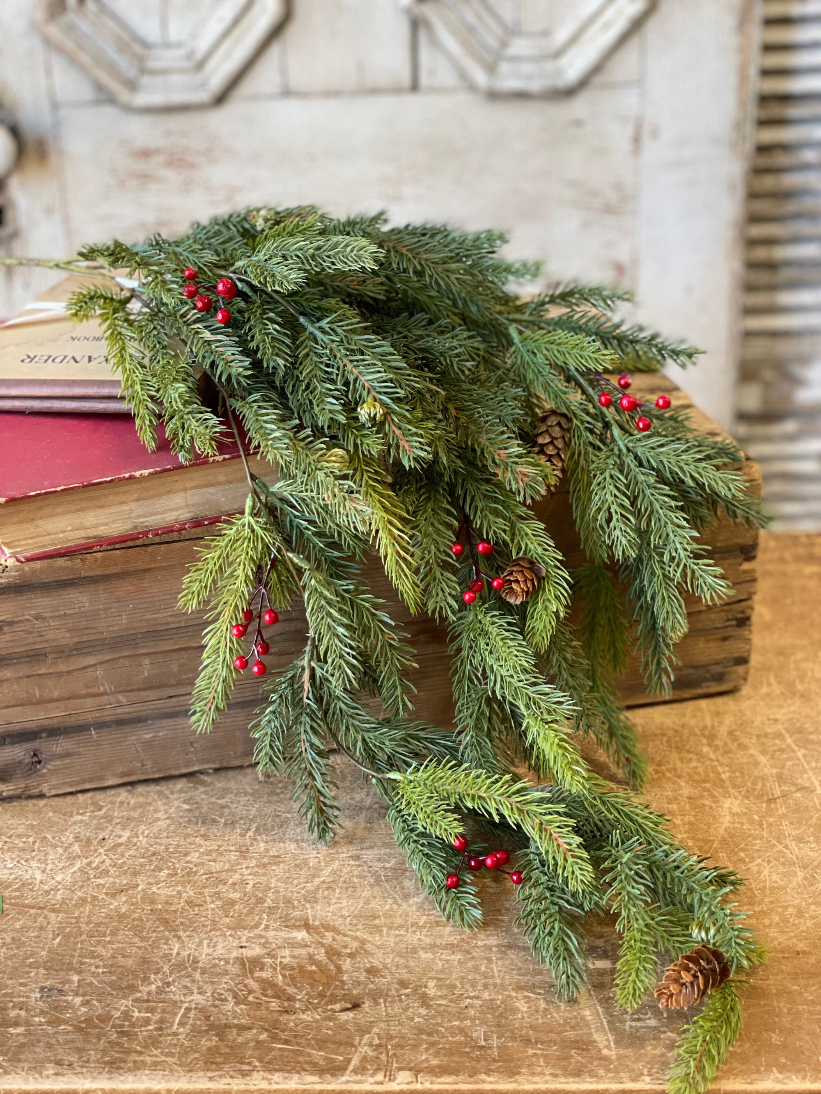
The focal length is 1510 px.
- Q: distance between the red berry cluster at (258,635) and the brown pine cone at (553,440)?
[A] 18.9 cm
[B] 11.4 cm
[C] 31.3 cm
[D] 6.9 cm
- [A] 18.9 cm
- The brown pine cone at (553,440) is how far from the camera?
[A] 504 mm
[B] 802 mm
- [B] 802 mm
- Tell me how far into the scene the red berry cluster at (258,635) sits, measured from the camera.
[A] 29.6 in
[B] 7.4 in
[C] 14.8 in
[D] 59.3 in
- [A] 29.6 in
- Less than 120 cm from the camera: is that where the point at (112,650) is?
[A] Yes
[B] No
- [A] Yes
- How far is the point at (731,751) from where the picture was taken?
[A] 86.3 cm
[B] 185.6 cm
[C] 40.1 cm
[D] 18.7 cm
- [A] 86.3 cm
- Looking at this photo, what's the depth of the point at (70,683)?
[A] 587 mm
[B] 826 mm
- [B] 826 mm
